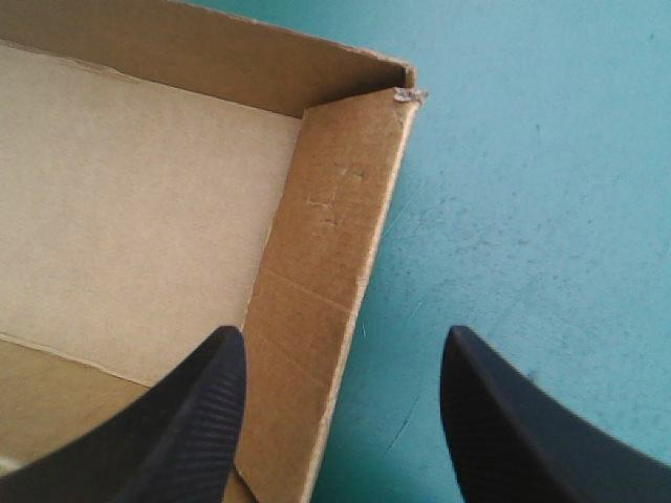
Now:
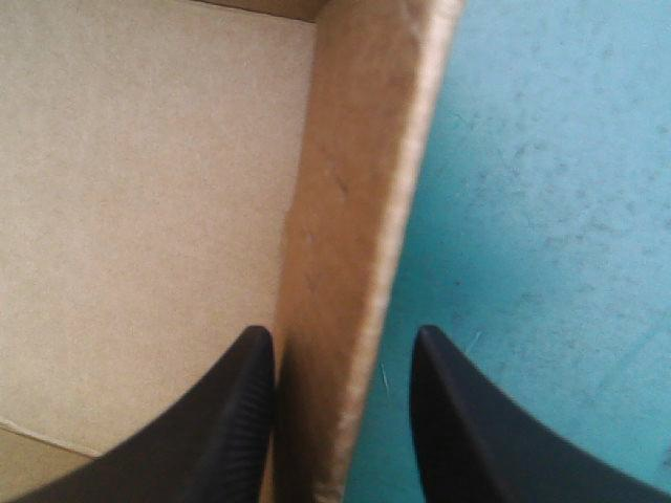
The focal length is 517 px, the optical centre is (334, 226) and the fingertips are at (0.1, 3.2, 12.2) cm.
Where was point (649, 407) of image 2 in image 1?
[516, 347]
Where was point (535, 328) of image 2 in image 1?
[451, 299]
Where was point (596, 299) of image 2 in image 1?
[484, 283]
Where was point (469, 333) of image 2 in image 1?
[414, 303]
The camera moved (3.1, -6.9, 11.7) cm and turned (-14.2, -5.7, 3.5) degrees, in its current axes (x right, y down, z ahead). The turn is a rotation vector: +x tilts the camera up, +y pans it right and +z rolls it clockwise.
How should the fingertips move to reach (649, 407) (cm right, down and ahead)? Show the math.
Match in image 1: (516, 347)
Lens distortion: small
Corrected for the turn = (516, 347) rotated by (14.2, 5.7, -3.5) degrees = (574, 206)
Disparity in y = 206 - 407 = -201 px
Pixels from centre = 206 - 226 = -20 px
Depth = (focal length * move down - pixels from centre * move ahead) / disparity = (517 * (-6.9) - (-20) * 11.7) / (-201) = (-3567.3 - (-234)) / (-201) = -3333.3 / (-201) = 16.6 cm
Right of the camera ≈ 10.0 cm
Down from the camera ≈ 5.7 cm
From the fingertips = (right, down, depth) - fingertips = (10.0, 5.7, 16.6) - (0.1, 3.2, 12.2) = (9.9, 2.5, 4.4) cm
Between the fingers? no
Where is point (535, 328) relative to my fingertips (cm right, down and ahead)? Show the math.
Match in image 1: (451, 299)
Lens distortion: small
Corrected for the turn = (451, 299) rotated by (14.2, 5.7, -3.5) degrees = (507, 161)
Disparity in y = 161 - 328 = -167 px
Pixels from centre = 161 - 226 = -65 px
Depth = (focal length * move down - pixels from centre * move ahead) / disparity = (517 * (-6.9) - (-65) * 11.7) / (-167) = (-3567.3 - (-760.5)) / (-167) = -2806.8 / (-167) = 16.8 cm
Right of the camera = (x - centre x) * depth / focal length = (535 - 334) * 16.8 / 517 = 6.5 cm
Down from the camera = (y - centre y) * depth / focal length = (328 - 226) * 16.8 / 517 = 3.3 cm
From the fingertips = (right, down, depth) - fingertips = (6.5, 3.3, 16.8) - (0.1, 3.2, 12.2) = (6.4, 0.1, 4.6) cm
Between the fingers? no
